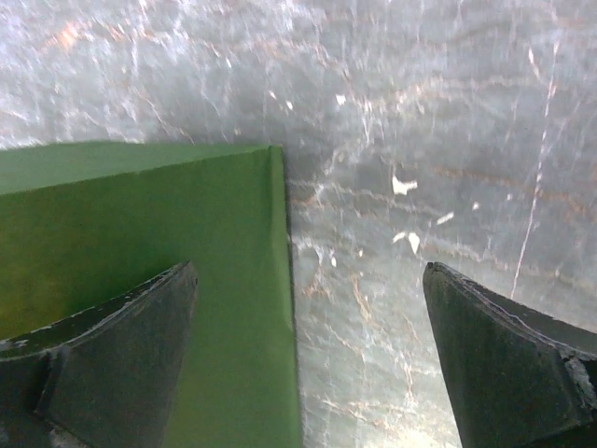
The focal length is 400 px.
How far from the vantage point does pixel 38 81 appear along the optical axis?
0.287m

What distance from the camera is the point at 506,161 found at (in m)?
0.149

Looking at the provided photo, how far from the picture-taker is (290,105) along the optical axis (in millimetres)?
190

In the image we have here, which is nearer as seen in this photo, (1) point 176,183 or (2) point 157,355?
(2) point 157,355

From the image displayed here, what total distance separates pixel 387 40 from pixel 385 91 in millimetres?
20

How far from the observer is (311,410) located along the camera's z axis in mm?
235

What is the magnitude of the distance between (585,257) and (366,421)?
0.138 metres

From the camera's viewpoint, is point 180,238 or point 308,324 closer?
point 180,238

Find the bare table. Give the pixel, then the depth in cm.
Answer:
[479,140], 15.2 cm

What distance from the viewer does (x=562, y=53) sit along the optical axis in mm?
132

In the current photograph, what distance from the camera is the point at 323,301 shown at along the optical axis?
210 millimetres

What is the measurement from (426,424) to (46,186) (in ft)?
0.631

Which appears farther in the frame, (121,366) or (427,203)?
(427,203)

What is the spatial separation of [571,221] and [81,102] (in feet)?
0.931

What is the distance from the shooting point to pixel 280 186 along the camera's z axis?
0.200 metres

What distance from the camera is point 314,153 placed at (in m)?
0.190

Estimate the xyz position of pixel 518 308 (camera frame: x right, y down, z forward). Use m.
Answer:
(0.053, 0.020, 0.095)

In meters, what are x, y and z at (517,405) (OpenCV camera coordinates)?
(0.045, 0.037, 0.080)
